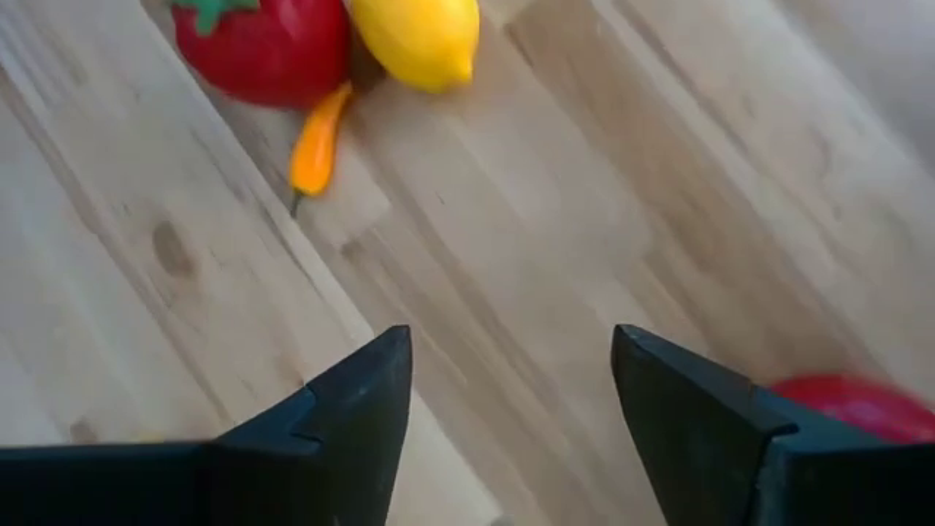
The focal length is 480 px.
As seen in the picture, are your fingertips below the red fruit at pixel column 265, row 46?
Yes.
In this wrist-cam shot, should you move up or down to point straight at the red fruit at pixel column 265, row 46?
The gripper should go up.
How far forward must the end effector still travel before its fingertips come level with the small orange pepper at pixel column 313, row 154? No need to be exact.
Roughly 13 centimetres.
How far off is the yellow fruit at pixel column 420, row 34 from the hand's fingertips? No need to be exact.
Close to 13 centimetres.
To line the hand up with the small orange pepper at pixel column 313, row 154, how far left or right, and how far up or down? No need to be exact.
Translate 9 centimetres to the left and 3 centimetres up.
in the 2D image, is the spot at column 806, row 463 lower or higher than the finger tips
In the 2D image, the spot at column 806, row 463 appears lower than the finger tips.
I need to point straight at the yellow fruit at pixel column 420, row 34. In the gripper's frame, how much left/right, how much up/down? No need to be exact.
The in-plane displacement from the gripper axis to the yellow fruit at pixel column 420, row 34 amounts to 3 centimetres to the left and 7 centimetres up.
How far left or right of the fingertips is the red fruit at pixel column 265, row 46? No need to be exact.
Roughly 9 centimetres to the left for the red fruit at pixel column 265, row 46.
